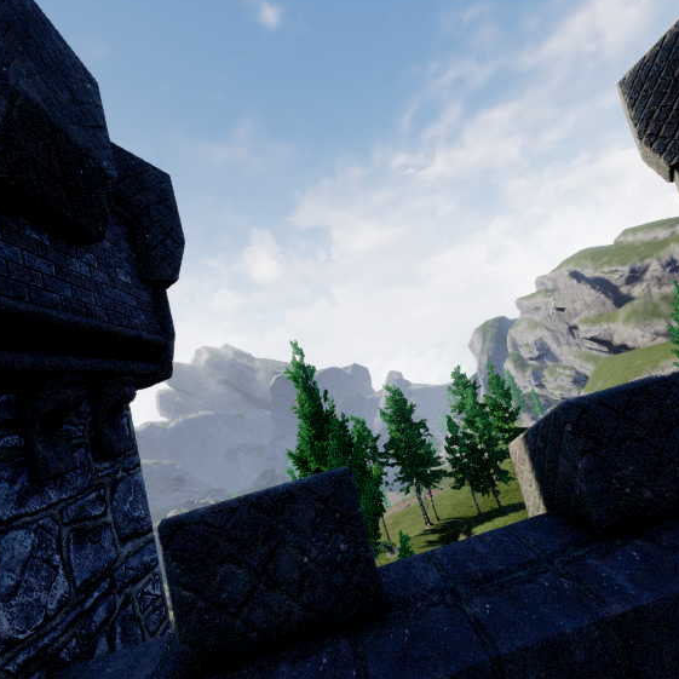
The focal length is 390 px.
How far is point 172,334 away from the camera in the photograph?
5.73 m

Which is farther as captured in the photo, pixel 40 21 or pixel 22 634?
pixel 40 21

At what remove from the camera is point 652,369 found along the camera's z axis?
59218 mm

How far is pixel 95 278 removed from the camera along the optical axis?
4.20 meters

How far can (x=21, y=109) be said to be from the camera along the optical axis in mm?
2813

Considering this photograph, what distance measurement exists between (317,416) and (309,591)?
263 inches

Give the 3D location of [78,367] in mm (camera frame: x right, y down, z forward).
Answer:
(-2403, 246, 3687)

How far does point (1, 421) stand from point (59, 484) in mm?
836

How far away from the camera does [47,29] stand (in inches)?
132

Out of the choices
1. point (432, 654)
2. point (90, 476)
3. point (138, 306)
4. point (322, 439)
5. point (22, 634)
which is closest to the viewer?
point (432, 654)

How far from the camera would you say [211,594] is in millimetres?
2672

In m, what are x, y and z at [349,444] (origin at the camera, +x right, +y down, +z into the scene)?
(0.25, 2.44, 9.19)

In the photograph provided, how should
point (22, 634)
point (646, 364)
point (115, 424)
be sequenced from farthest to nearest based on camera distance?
point (646, 364) > point (115, 424) > point (22, 634)

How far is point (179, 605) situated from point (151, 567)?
277 centimetres

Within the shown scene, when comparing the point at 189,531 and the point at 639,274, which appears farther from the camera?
the point at 639,274

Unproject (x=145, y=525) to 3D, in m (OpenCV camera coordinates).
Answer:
(-2.38, 2.29, 5.01)

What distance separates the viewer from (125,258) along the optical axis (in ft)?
16.6

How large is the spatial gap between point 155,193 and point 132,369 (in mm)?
2798

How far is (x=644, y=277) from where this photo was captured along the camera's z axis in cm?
7554

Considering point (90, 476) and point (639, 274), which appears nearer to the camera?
point (90, 476)

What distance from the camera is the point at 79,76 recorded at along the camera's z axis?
3.75 m

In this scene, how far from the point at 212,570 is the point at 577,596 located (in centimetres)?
229

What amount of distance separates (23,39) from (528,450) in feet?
17.6
